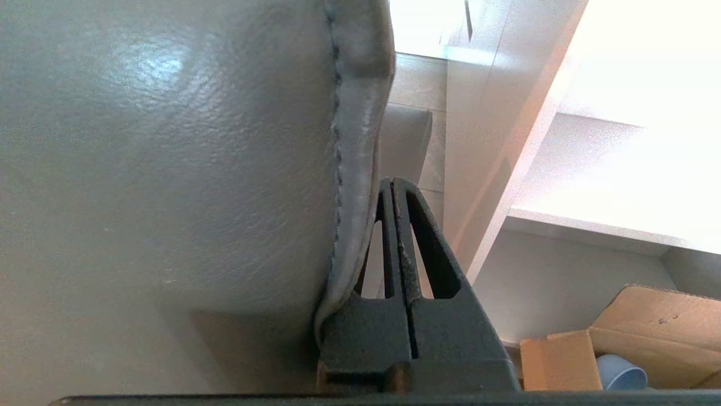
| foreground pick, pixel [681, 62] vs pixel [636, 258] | Pixel [681, 62] |
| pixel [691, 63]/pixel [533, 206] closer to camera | Pixel [533, 206] |
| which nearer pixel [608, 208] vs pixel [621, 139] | Pixel [608, 208] |
